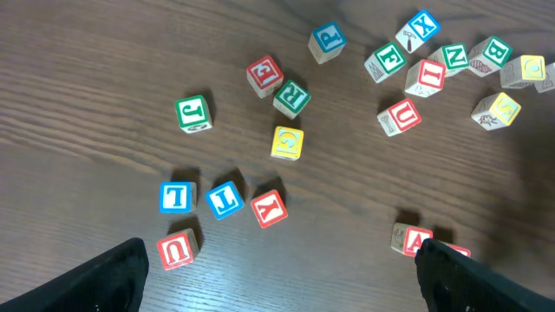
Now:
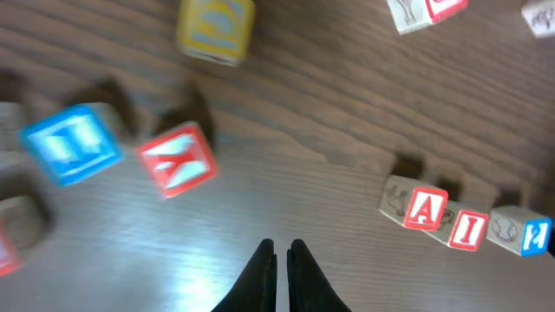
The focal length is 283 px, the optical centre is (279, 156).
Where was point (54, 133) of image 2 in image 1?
[216, 194]
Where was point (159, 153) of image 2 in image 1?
[260, 204]
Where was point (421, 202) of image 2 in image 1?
[413, 237]
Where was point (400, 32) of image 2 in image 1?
[389, 136]
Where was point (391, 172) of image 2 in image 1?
[395, 221]
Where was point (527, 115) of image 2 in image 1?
[497, 181]
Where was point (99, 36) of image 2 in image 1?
[232, 150]
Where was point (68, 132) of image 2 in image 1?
[221, 194]
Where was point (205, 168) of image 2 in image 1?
[281, 213]
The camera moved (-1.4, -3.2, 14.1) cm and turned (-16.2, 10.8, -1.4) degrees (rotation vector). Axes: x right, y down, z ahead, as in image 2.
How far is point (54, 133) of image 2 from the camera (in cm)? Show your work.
In image 1: (216, 194)
Lens distortion: small
Without the rotation = (216, 194) rotated by (16.2, -10.8, 1.4) degrees = (156, 111)
Shift in x = 156 - 54 = 102 px
Pixels from centre = 156 - 279 = -123 px
Depth = (focal length · move right - pixels from centre · move ahead) / shift = (283 · (-1.4) - (-123) · 14.1) / 102 = (-396.2 - (-1734.3)) / 102 = 1338.1 / 102 = 13.1 cm
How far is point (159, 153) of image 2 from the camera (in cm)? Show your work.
In image 1: (260, 204)
Lens distortion: small
Without the rotation = (260, 204) rotated by (16.2, -10.8, 1.4) degrees = (205, 122)
Shift in x = 205 - 159 = 46 px
Pixels from centre = 205 - 279 = -74 px
Depth = (focal length · move right - pixels from centre · move ahead) / shift = (283 · (-1.4) - (-74) · 14.1) / 46 = (-396.2 - (-1043.4)) / 46 = 647.2 / 46 = 14.1 cm
